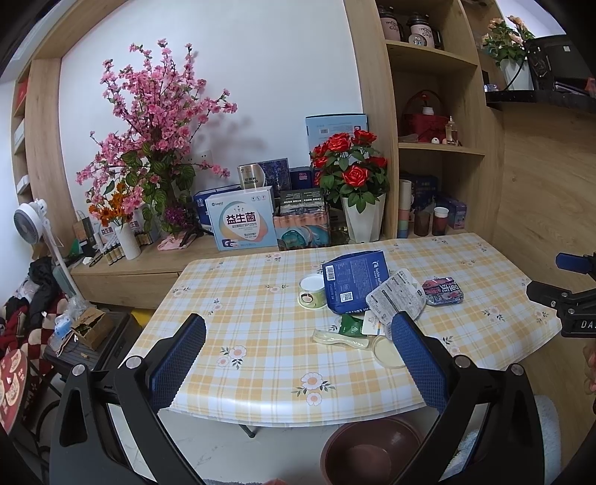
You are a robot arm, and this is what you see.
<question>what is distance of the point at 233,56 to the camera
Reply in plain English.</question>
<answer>Seen from the camera, the point at 233,56 lies at a depth of 79.9 cm.</answer>
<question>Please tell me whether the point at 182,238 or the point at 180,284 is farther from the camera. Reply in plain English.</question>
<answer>Between the point at 180,284 and the point at 182,238, the one that lies farther from the camera is the point at 182,238.</answer>
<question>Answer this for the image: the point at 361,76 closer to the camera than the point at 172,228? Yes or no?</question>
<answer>Yes.</answer>
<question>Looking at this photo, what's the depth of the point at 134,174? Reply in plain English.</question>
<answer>Measured from the camera, the point at 134,174 is 82.3 cm away.</answer>
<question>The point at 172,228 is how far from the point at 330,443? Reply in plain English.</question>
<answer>The distance separating the point at 330,443 and the point at 172,228 is roughly 114.2 cm.</answer>
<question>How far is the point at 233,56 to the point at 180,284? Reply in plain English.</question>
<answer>The point at 233,56 and the point at 180,284 are 107.0 cm apart.</answer>
